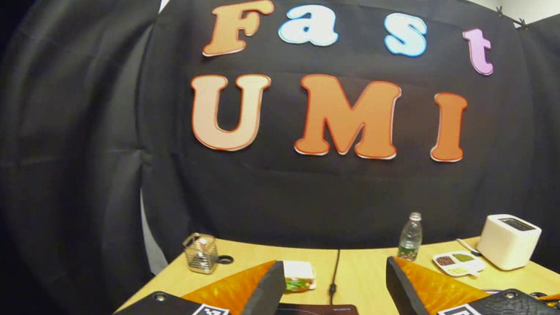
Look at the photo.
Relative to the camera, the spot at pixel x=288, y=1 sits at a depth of 0.647 m.
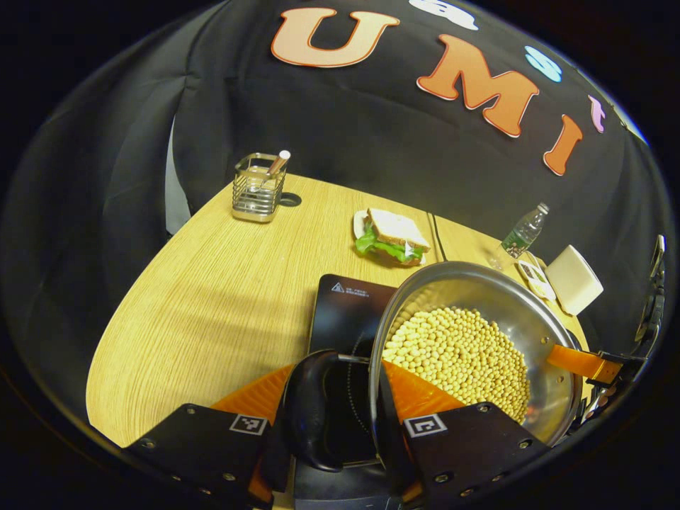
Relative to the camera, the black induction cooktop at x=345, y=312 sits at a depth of 0.224 m.
